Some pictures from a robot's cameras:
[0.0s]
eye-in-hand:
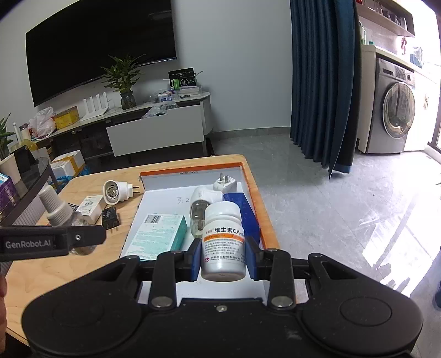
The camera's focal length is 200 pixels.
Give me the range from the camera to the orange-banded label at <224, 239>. 12.7 cm
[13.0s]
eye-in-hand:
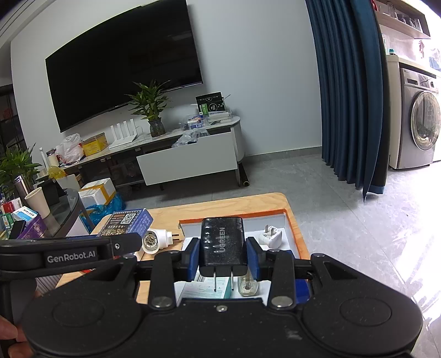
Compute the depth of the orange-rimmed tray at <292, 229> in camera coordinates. 36.0 cm
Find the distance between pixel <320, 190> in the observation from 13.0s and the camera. 122.8 cm
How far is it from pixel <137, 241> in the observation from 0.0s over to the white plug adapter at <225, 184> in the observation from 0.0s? 18.6 cm
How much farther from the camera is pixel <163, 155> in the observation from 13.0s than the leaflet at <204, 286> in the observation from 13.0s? 89.4 cm
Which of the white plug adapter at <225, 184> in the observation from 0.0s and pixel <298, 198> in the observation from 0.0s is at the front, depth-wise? The white plug adapter at <225, 184> in the observation from 0.0s
